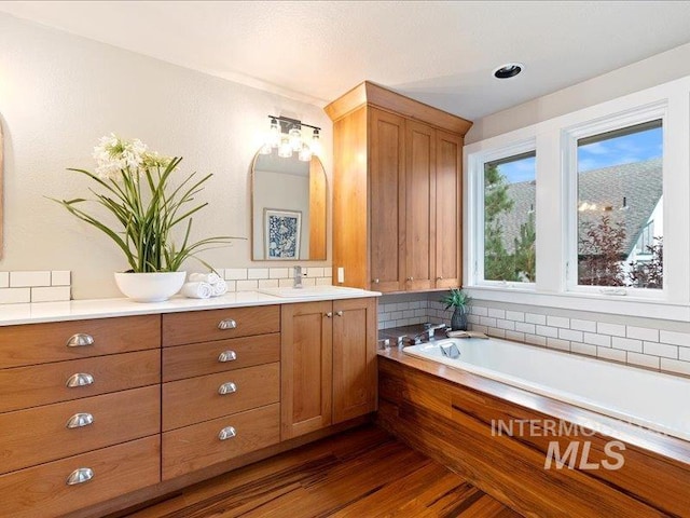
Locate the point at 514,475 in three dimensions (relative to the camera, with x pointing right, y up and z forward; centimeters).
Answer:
(80, -102, 157)

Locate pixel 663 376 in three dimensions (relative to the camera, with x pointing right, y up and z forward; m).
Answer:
(1.76, -0.65, 1.85)

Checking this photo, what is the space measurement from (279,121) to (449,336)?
2.13 meters

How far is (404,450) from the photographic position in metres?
2.07

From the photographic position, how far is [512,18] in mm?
1725

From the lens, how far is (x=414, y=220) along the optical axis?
272cm

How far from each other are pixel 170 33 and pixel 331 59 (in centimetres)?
91

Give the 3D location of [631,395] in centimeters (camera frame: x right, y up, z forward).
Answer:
(167, -79, 195)

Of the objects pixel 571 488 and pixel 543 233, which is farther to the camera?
pixel 543 233

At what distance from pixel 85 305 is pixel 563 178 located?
122 inches

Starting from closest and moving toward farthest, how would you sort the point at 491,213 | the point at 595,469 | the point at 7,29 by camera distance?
the point at 595,469 < the point at 7,29 < the point at 491,213

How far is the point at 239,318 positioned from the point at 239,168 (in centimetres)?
112

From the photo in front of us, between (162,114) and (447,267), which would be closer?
(162,114)

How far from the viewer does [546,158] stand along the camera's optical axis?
8.25 ft

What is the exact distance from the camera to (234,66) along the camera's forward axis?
7.14 ft

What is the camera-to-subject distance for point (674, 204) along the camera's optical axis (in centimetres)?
194

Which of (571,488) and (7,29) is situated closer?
(571,488)

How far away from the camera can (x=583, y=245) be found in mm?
2412

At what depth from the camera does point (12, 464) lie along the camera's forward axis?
4.21 ft

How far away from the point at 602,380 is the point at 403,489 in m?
1.41

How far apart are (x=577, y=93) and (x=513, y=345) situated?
187 cm

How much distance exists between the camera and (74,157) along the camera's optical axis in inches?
72.6

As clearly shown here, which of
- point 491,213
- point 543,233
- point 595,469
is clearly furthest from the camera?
point 491,213
